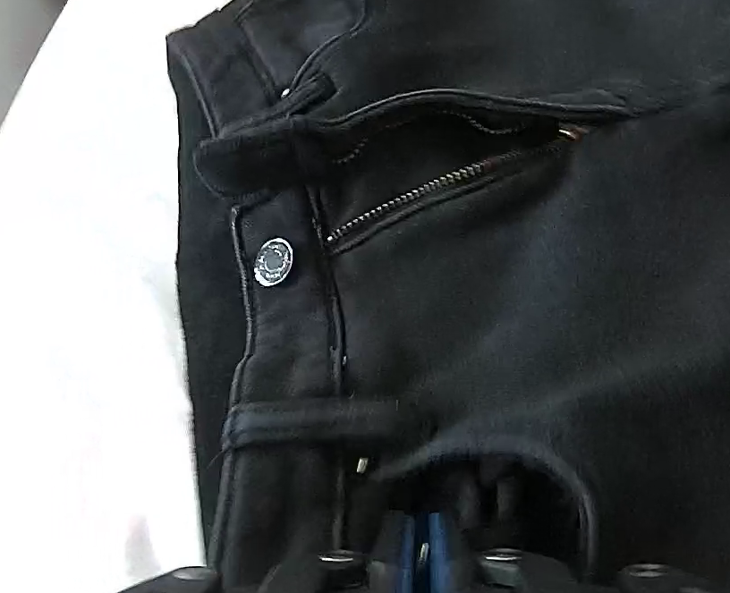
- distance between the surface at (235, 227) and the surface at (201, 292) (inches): 1.1
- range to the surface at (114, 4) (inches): 17.9
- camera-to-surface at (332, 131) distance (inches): 9.0
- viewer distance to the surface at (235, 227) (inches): 9.4
